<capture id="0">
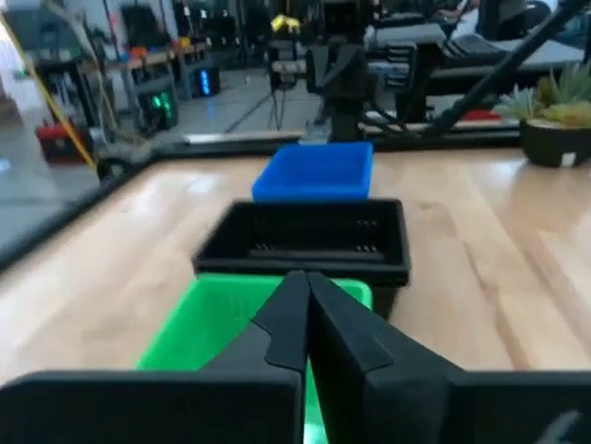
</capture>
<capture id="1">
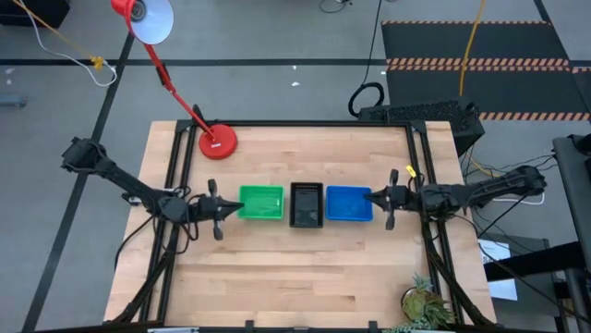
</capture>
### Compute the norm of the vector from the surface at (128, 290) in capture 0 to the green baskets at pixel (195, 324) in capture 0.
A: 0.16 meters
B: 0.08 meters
A

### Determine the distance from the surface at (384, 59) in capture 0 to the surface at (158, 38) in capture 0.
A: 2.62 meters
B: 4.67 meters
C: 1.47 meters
B

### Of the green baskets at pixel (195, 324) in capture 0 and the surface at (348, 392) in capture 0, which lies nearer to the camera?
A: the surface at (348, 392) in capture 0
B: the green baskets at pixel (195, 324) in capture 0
A

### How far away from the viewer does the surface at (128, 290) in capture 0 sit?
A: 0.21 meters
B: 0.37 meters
B

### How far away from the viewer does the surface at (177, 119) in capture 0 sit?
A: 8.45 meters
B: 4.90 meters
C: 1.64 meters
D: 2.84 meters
B

